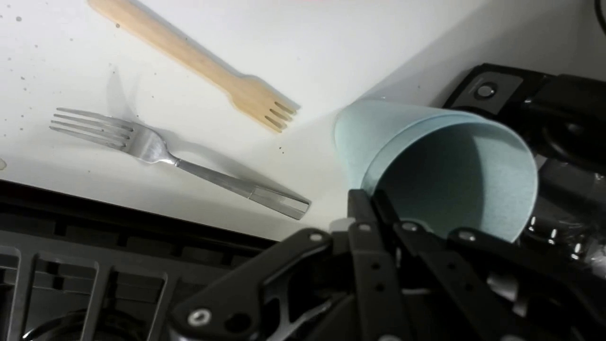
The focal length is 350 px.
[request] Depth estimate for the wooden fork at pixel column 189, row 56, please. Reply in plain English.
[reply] It's 25.5 centimeters away.
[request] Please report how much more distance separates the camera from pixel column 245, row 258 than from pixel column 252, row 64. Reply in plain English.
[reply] Something like 6.0 centimeters.
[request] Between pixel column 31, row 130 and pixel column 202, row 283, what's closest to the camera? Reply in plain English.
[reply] That would be pixel column 31, row 130.
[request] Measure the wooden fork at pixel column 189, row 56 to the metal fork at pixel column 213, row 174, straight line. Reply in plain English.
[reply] They're about 9.5 centimeters apart.
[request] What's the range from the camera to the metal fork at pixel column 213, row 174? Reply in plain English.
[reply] 29.3 centimeters or so.
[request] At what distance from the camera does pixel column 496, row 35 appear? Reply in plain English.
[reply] Looks like 30.1 centimeters.
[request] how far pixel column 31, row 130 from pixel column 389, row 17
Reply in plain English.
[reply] I'd say 28.2 centimeters.
